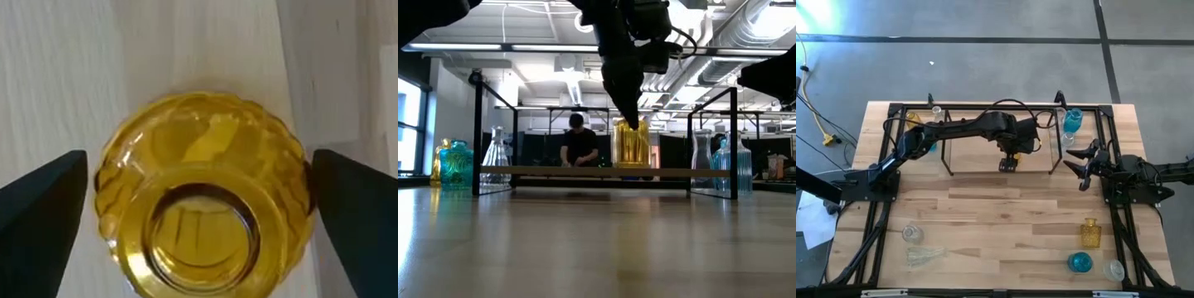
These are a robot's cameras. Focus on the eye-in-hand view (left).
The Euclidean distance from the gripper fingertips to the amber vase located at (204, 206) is 1.3 centimeters.
